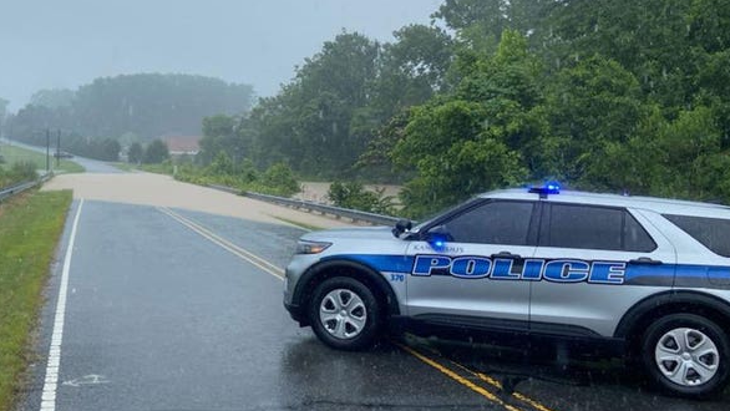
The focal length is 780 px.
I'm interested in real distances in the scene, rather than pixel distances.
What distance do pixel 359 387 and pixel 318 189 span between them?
5539 cm

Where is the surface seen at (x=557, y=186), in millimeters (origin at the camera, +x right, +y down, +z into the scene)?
(1943, -195, 7911)

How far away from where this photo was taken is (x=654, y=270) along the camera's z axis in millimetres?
7127

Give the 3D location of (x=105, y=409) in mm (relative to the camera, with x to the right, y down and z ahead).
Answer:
(-2069, 1623, 6155)

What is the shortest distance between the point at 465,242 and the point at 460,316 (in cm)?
74

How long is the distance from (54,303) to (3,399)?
469 cm

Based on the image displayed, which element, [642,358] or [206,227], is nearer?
[642,358]

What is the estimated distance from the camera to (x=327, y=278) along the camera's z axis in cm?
832

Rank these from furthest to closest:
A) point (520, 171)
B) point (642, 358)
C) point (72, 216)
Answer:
point (72, 216) → point (520, 171) → point (642, 358)

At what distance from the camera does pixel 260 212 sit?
34.1 meters

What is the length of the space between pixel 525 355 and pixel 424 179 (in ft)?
54.8

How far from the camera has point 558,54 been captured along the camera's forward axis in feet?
117

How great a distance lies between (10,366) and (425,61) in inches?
2607

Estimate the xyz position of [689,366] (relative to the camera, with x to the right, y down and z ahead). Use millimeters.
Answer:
(2889, 1437, 6990)

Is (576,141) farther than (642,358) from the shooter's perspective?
Yes

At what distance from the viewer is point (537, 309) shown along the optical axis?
733cm

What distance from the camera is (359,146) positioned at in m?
79.4

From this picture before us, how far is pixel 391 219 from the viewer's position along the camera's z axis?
22.6m

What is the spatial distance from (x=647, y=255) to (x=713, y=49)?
2001 cm

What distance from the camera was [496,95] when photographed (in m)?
24.4

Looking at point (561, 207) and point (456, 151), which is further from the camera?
point (456, 151)

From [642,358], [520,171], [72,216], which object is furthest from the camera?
[72,216]

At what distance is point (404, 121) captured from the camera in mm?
42897
